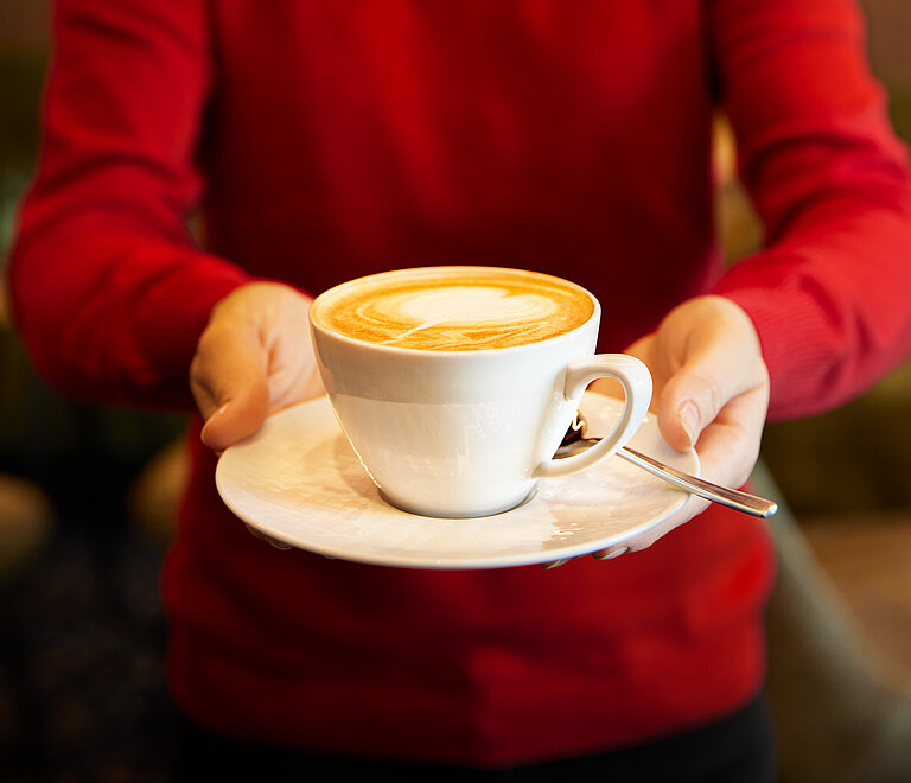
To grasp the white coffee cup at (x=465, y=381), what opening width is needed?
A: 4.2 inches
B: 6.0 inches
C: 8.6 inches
A
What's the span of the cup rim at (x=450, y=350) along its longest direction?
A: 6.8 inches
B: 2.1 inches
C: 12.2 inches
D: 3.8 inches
D
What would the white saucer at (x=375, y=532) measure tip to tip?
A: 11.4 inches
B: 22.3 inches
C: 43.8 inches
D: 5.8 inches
D
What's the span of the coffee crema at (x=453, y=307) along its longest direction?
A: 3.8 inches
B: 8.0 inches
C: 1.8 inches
A
